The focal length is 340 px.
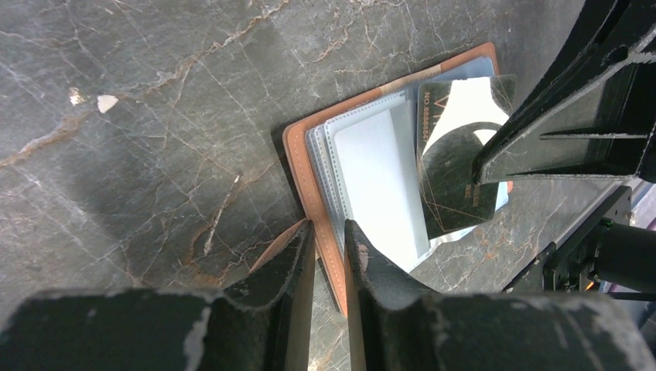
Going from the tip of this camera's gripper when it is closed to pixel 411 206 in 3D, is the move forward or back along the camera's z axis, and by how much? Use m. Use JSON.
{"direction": "forward", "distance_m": 0.027}

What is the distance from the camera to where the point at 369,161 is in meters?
0.156

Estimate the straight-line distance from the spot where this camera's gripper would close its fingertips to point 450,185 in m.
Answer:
0.076

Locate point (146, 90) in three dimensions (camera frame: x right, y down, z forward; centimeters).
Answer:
(-6.2, -3.2, 11.0)

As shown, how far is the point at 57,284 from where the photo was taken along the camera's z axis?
10.5 centimetres

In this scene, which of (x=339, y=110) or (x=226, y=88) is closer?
(x=226, y=88)

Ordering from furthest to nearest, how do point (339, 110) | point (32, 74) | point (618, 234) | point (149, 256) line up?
point (618, 234) → point (339, 110) → point (149, 256) → point (32, 74)

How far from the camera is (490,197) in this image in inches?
7.60

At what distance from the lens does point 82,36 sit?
9.9 cm

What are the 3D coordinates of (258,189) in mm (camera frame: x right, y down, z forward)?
(-31, 1, 138)

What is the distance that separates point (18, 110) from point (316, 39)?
10.3 cm

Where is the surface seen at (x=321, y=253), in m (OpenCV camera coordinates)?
(-0.006, 0.031, 0.156)

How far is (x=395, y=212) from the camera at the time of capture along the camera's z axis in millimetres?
170

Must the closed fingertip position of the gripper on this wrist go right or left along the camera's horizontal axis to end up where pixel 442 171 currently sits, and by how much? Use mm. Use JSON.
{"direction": "right", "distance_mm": 60}

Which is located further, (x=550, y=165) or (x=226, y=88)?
(x=550, y=165)

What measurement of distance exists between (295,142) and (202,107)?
0.038 m

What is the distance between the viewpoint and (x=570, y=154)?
182mm

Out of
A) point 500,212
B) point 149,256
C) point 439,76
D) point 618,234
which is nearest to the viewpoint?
point 149,256

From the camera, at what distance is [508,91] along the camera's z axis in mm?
181

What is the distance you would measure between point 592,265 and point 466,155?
26.8cm

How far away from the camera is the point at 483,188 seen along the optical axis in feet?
0.622

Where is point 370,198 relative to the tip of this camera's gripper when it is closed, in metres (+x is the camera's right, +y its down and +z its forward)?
(0.019, -0.013, 0.010)

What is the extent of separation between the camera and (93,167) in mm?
105

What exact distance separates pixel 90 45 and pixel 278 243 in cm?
9.6

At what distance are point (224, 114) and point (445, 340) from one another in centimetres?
11.6

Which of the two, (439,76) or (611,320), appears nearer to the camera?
(611,320)
